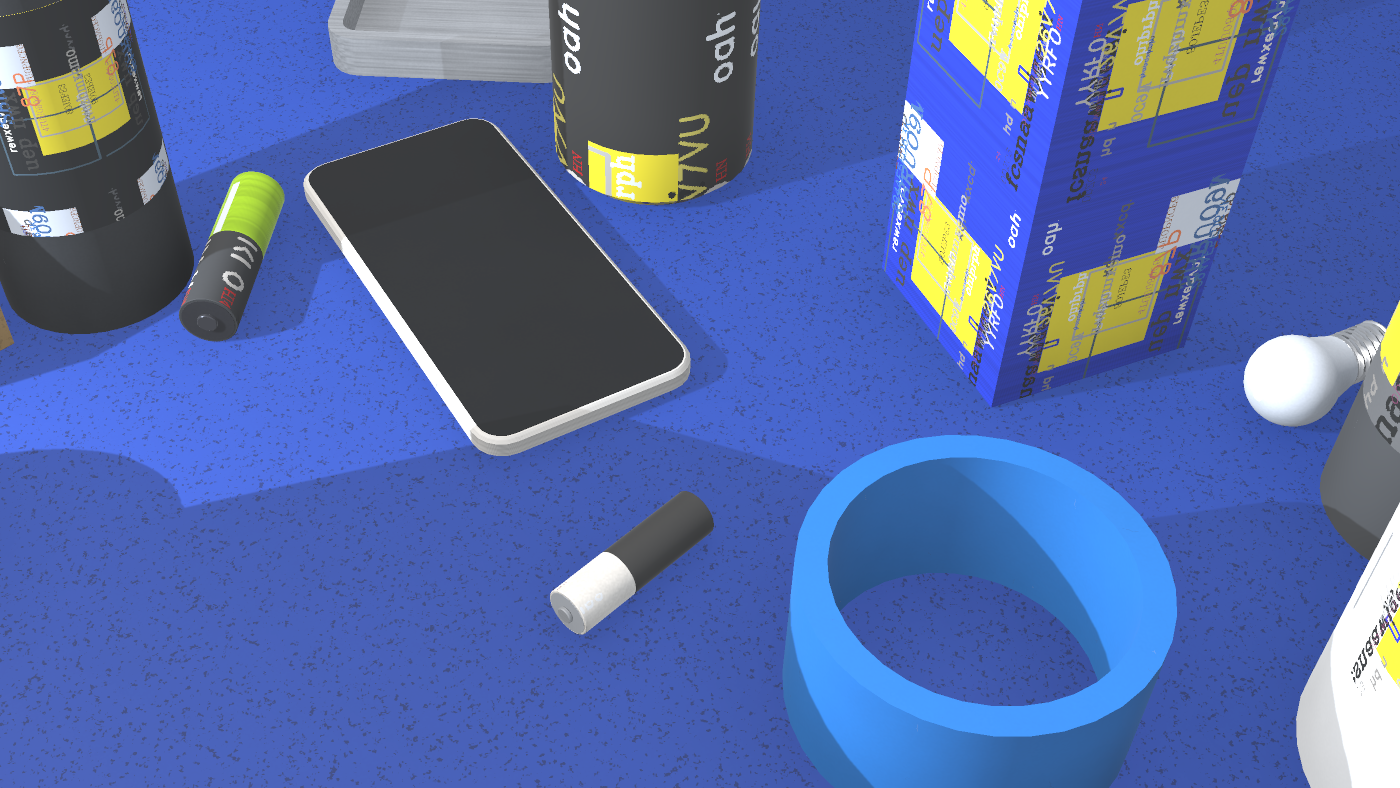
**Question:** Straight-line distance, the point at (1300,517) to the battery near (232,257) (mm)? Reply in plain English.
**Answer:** As the crow flies, the point at (1300,517) to the battery near (232,257) is 336 millimetres.

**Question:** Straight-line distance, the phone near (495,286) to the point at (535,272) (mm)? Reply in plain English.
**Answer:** As the crow flies, the phone near (495,286) to the point at (535,272) is 14 millimetres.

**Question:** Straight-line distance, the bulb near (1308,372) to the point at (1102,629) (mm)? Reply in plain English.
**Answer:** As the crow flies, the bulb near (1308,372) to the point at (1102,629) is 115 millimetres.

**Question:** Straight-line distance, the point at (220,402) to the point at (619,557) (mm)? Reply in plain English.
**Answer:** As the crow flies, the point at (220,402) to the point at (619,557) is 143 millimetres.

